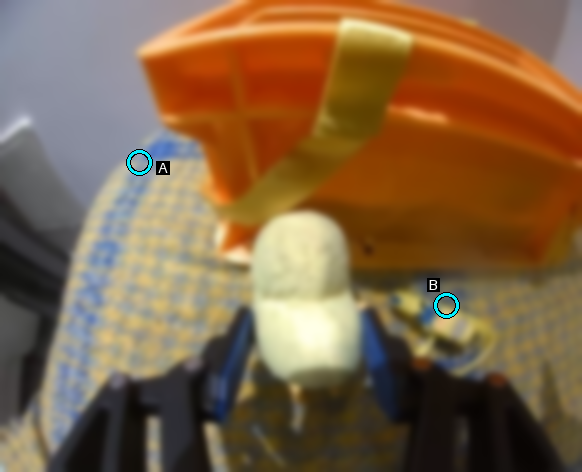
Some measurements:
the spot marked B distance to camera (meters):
0.148
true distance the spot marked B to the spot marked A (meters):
0.305
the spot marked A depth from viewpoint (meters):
0.242
